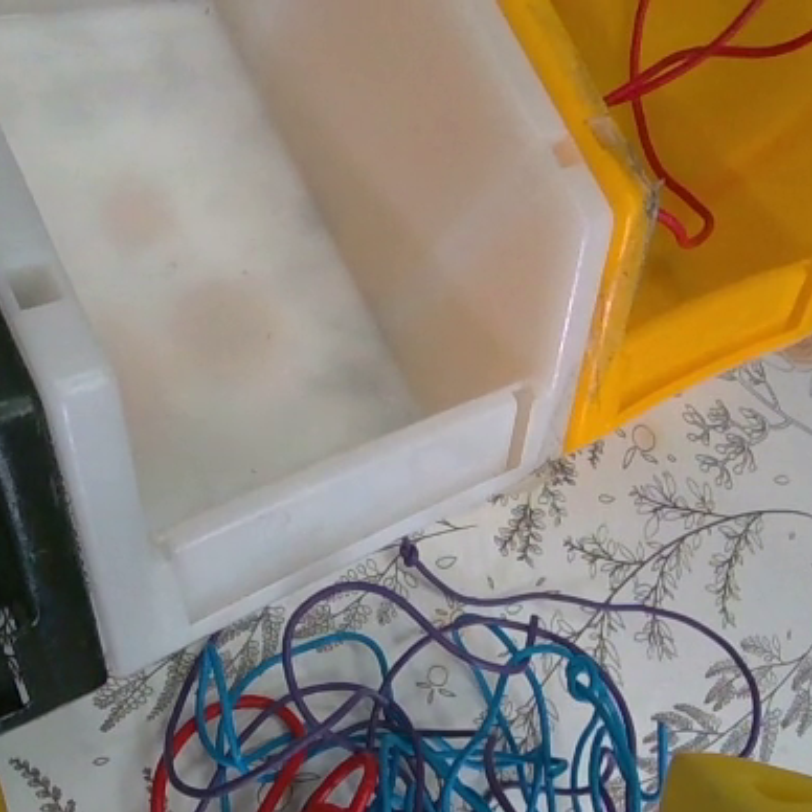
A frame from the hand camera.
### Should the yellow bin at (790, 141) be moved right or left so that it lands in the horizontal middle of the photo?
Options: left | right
left

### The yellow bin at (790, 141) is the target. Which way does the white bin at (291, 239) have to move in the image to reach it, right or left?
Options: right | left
right

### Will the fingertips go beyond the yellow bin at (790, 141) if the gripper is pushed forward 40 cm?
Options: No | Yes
Yes

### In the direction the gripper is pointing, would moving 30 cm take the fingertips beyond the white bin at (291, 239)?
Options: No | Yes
Yes

